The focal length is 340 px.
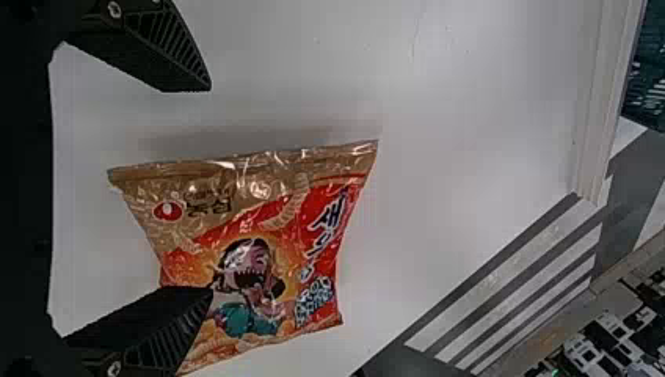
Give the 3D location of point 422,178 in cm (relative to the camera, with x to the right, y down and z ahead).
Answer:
(9.1, -0.9, 36.7)

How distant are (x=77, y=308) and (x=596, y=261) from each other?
5622 millimetres

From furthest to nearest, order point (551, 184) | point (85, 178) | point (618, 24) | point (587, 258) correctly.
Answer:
point (587, 258) > point (551, 184) > point (618, 24) > point (85, 178)

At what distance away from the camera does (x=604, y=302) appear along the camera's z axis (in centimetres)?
532.1

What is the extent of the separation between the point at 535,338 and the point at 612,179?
390.1 centimetres

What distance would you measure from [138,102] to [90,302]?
178 millimetres

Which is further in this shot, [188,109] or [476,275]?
[476,275]

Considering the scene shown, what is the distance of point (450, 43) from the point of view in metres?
0.28

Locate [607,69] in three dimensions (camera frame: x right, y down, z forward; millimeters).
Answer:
(286, -124, 358)

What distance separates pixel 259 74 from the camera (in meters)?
0.23

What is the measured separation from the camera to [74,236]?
241 millimetres

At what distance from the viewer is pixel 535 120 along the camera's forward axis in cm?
39.6

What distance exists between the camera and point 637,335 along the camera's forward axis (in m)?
7.29

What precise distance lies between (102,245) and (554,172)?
0.56 meters

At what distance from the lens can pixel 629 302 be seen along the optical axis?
16.860ft

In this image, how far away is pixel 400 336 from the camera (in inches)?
110.88

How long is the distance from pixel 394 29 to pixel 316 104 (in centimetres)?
8.0

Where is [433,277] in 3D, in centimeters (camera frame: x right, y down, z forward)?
(14.7, 13.9, 52.2)

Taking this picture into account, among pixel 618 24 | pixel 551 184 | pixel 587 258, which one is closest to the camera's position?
pixel 618 24

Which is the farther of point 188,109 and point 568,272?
point 568,272

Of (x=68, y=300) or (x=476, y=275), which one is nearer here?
(x=68, y=300)

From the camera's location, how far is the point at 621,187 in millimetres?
3103

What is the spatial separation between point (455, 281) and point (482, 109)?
13.22 inches
